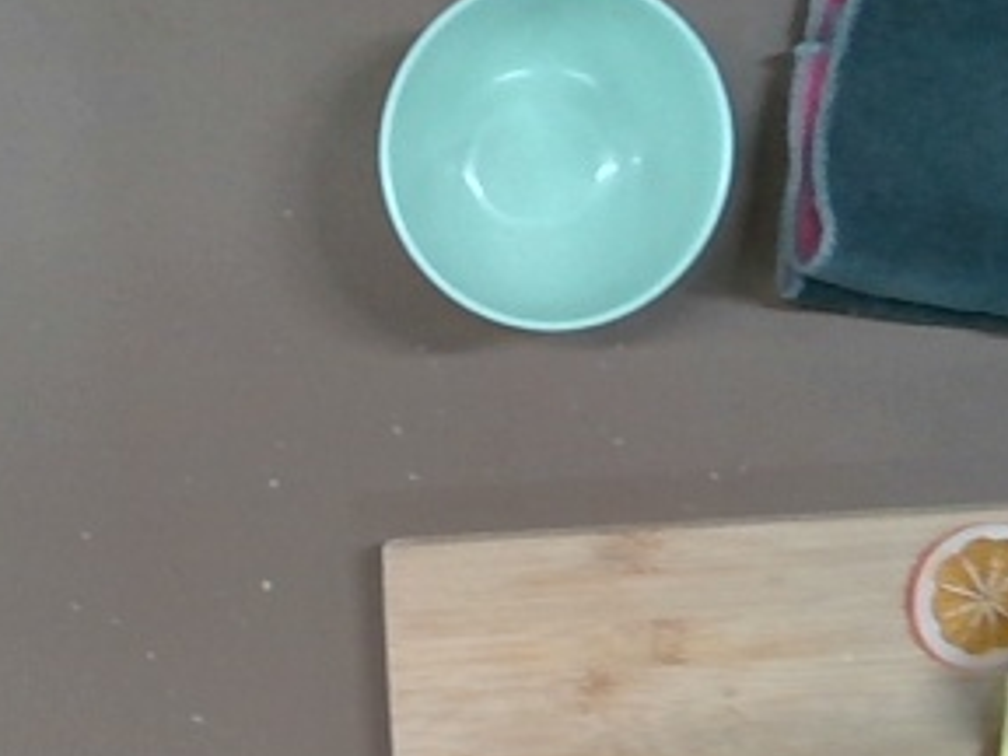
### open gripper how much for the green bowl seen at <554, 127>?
11.9 centimetres

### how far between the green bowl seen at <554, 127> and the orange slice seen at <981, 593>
24.4 centimetres

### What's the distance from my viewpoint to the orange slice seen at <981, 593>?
52.4 centimetres

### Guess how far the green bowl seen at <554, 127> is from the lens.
49.6 centimetres

